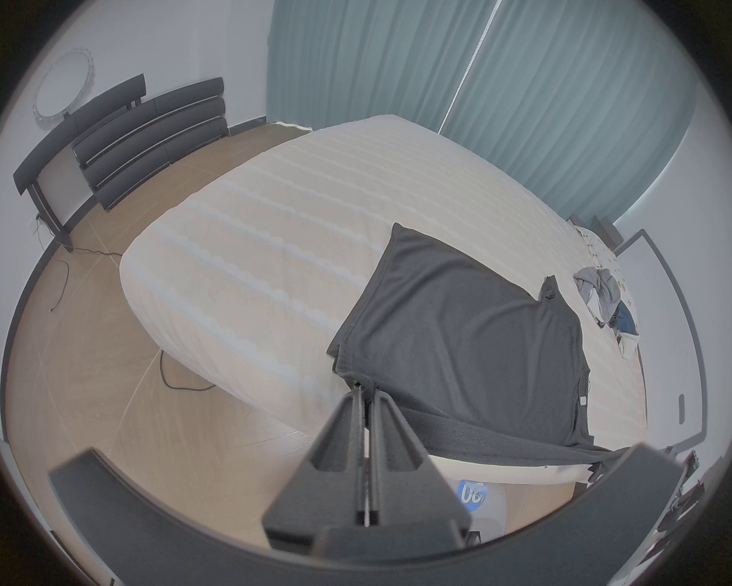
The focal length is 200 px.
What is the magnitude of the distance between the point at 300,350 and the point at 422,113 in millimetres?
1740

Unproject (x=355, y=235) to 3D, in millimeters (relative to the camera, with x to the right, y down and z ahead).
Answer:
(-17, -99, 332)

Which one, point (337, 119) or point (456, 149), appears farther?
point (337, 119)

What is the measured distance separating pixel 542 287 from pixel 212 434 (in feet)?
3.704

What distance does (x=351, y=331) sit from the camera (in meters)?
0.244

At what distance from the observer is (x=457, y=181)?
58.5cm

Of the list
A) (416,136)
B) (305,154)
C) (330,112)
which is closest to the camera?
(305,154)

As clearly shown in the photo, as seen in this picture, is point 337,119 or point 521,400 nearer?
point 521,400

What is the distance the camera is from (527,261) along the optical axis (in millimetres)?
455

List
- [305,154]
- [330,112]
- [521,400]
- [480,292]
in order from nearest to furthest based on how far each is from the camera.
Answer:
[521,400]
[480,292]
[305,154]
[330,112]

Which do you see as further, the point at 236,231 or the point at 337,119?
the point at 337,119

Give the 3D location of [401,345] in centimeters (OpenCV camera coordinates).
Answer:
(4.7, 6.8, 25.0)

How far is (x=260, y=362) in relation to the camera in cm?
20.4

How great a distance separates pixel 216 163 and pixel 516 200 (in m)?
1.903

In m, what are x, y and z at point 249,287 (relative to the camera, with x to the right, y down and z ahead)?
(-0.154, -0.008, 0.241)

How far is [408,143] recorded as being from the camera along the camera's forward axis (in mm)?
682

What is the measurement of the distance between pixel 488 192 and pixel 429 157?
0.264m

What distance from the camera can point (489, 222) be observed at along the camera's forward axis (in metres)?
0.496

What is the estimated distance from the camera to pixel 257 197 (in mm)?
329

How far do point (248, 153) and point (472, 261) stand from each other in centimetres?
177.2

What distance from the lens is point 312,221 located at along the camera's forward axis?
0.326 metres

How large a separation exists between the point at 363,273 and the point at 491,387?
0.260m

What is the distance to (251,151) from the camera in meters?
1.256
